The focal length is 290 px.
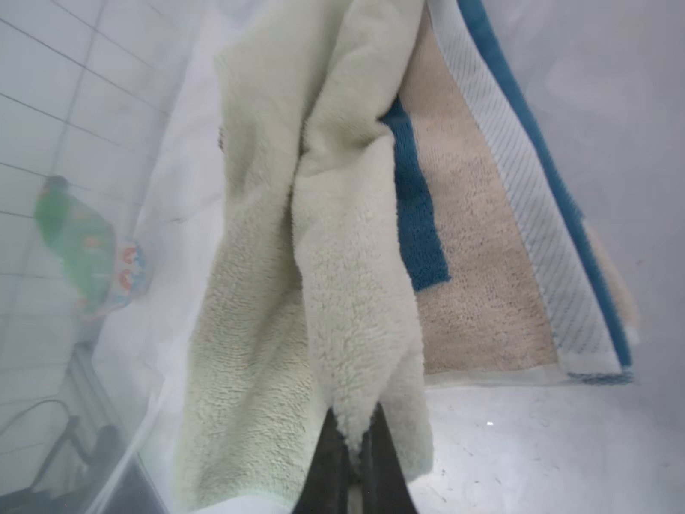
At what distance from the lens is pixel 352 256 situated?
11.7 centimetres

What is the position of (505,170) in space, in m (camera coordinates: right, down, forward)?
(0.098, -0.048, 0.167)

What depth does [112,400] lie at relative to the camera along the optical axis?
16.01 inches

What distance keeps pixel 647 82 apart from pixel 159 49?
63.1 cm

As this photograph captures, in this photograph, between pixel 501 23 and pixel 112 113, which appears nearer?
pixel 501 23

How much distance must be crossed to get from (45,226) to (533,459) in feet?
1.471

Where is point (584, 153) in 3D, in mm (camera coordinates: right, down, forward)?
(137, -55, 156)

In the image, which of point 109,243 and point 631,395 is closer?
point 631,395

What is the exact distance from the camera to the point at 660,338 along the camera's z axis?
0.415 feet

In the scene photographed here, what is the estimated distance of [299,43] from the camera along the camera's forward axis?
18.9cm

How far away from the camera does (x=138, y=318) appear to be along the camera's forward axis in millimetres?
409

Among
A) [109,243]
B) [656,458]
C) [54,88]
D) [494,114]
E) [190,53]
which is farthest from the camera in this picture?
[190,53]

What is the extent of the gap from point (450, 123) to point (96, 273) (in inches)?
15.18

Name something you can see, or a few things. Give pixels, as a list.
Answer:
- folded towel [265, 266]

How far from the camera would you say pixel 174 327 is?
35.5 cm

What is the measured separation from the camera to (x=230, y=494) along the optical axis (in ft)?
0.476

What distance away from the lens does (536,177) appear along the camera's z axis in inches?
6.36

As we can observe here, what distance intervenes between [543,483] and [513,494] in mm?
16
